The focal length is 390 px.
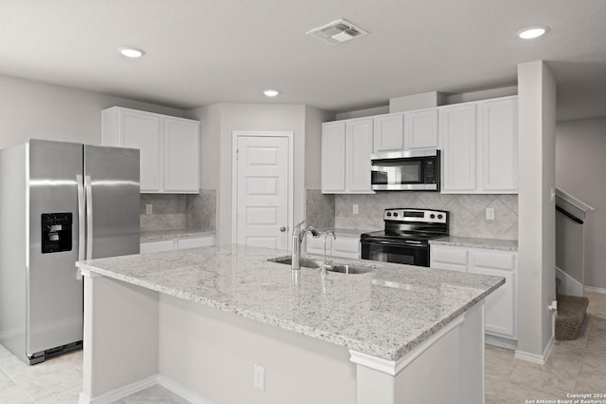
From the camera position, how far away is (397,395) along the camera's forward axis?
117 cm

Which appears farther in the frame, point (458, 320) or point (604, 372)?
point (604, 372)

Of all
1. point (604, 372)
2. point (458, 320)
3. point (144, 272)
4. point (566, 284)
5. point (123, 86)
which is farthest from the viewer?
point (566, 284)

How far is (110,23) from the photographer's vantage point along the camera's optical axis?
8.39 feet

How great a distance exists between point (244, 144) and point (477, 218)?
2.79m

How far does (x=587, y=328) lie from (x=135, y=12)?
4952 mm

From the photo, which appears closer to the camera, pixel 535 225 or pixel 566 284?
pixel 535 225

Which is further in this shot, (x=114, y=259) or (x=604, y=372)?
(x=604, y=372)

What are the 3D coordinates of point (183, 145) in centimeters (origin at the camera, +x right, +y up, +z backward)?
(-148, 69, -482)

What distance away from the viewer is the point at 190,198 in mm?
5201

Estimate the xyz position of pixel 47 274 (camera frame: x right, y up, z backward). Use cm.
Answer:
(-208, -59, -317)

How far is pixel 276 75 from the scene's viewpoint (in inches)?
145

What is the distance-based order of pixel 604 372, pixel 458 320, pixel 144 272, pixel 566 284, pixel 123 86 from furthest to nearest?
pixel 566 284, pixel 123 86, pixel 604 372, pixel 144 272, pixel 458 320

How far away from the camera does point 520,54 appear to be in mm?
3086

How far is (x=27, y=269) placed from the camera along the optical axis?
10.2 feet

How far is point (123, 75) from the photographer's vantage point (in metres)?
3.70

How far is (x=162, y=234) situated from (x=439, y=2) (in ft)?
11.4

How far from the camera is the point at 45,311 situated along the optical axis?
3.17m

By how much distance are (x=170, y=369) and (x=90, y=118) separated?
2.95 m

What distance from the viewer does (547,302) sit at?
3401 millimetres

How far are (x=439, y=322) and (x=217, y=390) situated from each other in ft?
5.31

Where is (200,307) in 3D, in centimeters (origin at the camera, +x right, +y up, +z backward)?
(-66, -68, -251)

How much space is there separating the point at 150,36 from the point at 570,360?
4161 mm
